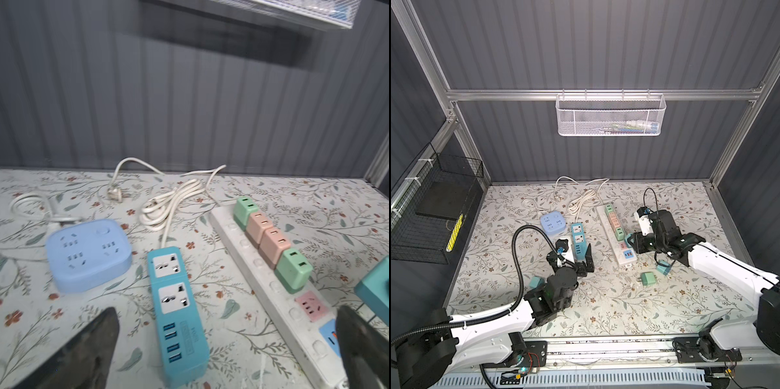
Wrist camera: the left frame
### In which lateral direction, left or right, does the blue-green power strip seen at [176, 313] sit relative to the gripper?
Left

### If the hand keeps moving straight where it points, how far until the fingertips are level with the blue-green power strip seen at [176, 313]? I need it in metres.
Approximately 0.115m

